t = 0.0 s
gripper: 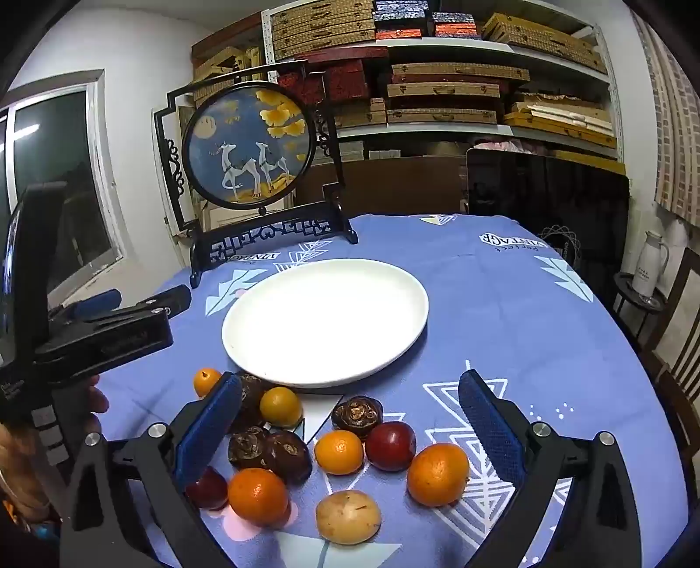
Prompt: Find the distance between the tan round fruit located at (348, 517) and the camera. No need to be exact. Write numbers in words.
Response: twelve centimetres

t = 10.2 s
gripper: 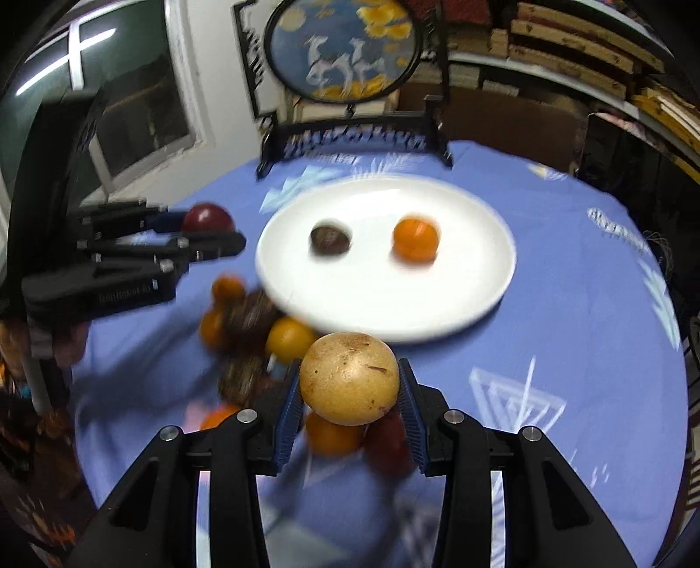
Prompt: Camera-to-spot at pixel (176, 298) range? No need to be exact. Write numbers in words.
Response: twenty-seven centimetres

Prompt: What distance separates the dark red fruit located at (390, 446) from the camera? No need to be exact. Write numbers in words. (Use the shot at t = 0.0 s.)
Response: sixteen centimetres

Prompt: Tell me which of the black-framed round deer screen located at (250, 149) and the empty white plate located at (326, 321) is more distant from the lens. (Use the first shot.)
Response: the black-framed round deer screen

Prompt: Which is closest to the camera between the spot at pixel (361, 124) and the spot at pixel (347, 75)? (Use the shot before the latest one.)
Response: the spot at pixel (347, 75)

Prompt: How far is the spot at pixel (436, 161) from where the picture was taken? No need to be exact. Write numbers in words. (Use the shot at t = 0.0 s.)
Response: one hundred nine centimetres

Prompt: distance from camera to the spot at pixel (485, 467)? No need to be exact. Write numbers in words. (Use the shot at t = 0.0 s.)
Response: sixteen centimetres

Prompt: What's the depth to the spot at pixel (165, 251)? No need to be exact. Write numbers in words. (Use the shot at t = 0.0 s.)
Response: one hundred twenty-seven centimetres

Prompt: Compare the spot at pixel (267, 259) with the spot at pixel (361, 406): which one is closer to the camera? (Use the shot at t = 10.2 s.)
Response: the spot at pixel (361, 406)

